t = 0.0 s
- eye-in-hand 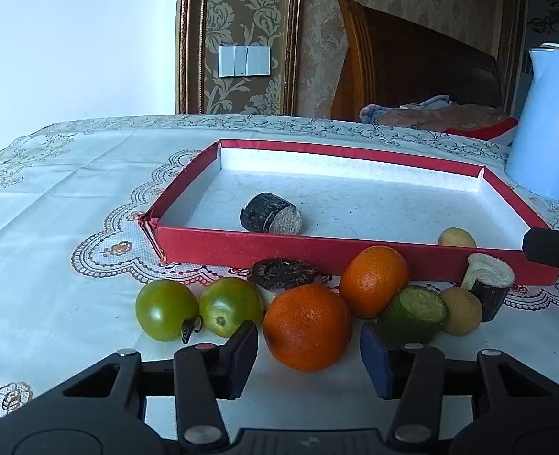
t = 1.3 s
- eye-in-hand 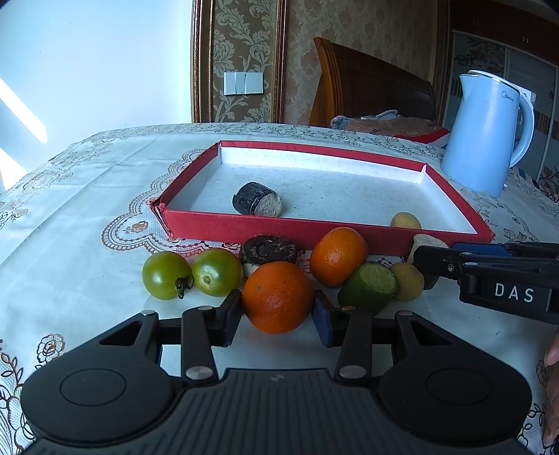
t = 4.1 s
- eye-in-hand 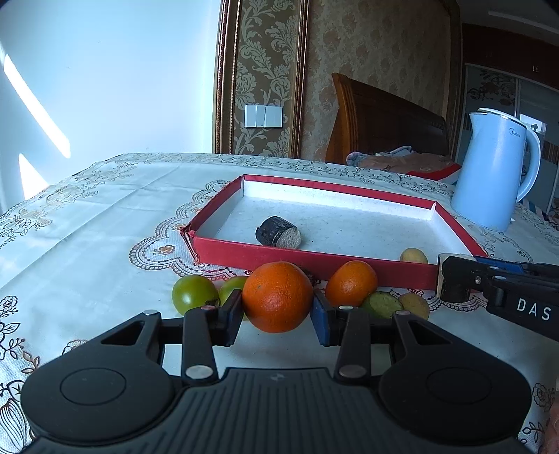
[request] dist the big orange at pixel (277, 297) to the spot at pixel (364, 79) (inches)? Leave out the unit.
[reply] 62.0
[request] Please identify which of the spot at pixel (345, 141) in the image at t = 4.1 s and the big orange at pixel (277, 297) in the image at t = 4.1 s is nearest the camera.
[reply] big orange at pixel (277, 297) in the image at t = 4.1 s
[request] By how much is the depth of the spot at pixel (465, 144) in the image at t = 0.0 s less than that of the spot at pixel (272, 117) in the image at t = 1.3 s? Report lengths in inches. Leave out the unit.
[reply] 16.8
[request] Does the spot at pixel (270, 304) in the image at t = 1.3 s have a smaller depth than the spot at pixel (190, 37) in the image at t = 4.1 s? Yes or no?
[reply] Yes.
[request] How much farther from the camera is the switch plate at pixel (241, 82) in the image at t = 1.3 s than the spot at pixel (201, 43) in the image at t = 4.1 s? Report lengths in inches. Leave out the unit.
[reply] 5.7
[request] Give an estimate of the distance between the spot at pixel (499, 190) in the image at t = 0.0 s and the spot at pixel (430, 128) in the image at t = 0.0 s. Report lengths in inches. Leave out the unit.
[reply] 33.6
